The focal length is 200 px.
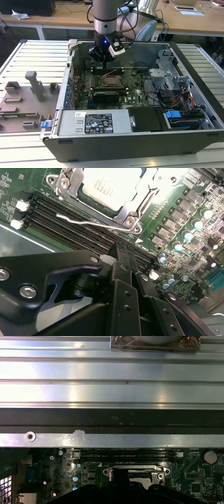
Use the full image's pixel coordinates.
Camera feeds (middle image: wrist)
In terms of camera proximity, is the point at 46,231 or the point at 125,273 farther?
the point at 46,231

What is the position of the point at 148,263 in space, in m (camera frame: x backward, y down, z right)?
(-0.216, 0.013, 0.040)

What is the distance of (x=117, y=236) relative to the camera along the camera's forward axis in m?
0.20

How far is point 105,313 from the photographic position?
0.08 metres

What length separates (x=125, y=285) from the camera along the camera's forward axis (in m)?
0.10

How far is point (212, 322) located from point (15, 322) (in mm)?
186

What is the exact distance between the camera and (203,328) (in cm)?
9.9

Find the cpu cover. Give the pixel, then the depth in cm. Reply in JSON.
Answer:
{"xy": [68, 171], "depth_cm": 17.1}

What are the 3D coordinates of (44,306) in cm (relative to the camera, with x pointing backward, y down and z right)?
(-8.8, 2.5, -3.1)

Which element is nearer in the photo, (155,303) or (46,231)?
(155,303)

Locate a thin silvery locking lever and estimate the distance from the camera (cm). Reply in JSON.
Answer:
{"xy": [82, 221], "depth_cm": 19.7}

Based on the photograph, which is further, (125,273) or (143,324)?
(125,273)

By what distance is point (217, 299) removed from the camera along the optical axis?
212mm

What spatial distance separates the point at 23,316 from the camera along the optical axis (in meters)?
0.07

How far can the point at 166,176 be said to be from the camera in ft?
0.57

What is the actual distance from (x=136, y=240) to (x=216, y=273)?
9.9 cm

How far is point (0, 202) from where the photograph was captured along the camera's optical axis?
192mm

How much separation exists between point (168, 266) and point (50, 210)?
5.42 inches
